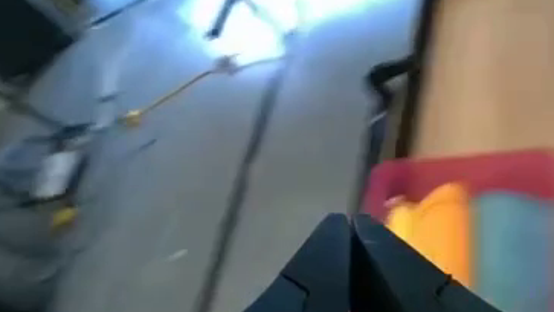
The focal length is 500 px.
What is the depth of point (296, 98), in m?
2.16
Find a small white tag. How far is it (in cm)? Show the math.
Location: (61, 162)
Edges: (46, 197), (65, 152)
Apparent size = sqrt((65 - 46)^2 + (197 - 152)^2) = 49 px
Actual size: about 28.7 cm
Distance from the camera = focal length * actual size / apparent size = 500 * 28.7 / 49 = 292.9 cm
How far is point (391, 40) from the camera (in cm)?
199.1
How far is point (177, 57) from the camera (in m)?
3.04
